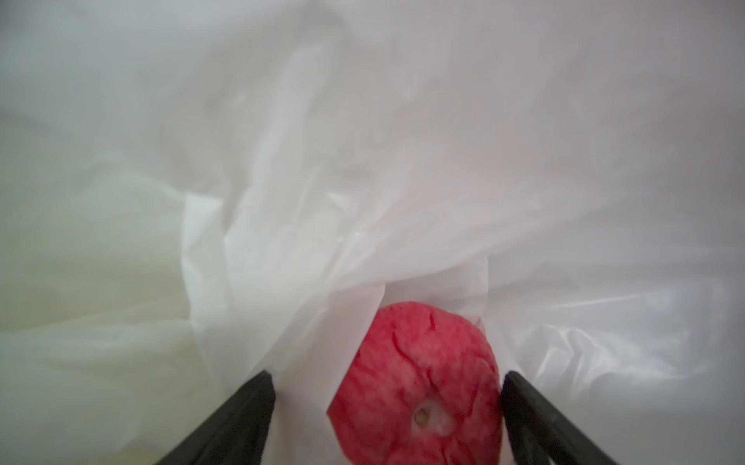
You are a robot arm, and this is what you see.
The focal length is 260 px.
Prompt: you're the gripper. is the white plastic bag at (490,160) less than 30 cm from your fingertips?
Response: yes

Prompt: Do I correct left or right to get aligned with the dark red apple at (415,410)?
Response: right

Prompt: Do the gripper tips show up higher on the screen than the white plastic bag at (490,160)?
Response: no

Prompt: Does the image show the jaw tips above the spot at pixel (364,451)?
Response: yes

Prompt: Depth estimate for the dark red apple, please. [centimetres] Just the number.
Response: 8.6

